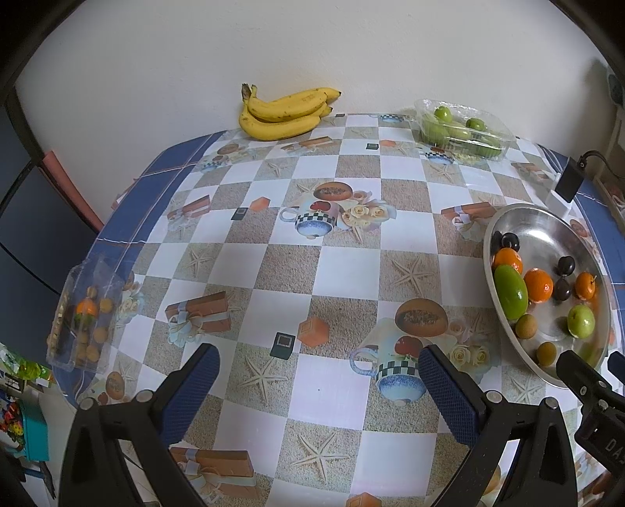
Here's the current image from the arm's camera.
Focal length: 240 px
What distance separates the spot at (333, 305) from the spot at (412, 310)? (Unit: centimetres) About 7.8 centimetres, straight-line.
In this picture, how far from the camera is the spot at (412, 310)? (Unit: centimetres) It's 21.8 centimetres away.
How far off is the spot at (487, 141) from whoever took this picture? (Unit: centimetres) 28.2 centimetres from the camera.
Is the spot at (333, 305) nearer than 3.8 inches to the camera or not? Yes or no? no
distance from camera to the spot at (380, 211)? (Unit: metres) Close to 0.284 metres.
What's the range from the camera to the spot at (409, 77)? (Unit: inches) Roughly 13.6 inches from the viewpoint.
